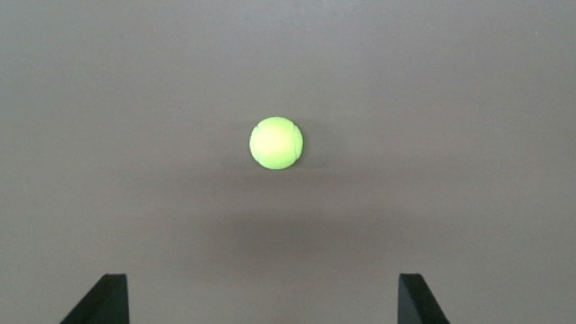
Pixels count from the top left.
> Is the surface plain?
Yes, the surface is plain grey.
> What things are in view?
a tennis ball, a grey surface and two dark gripper fingers
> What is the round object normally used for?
playing tennis
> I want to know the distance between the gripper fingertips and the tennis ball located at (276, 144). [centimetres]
39.8 centimetres
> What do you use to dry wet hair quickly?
a hair dryer
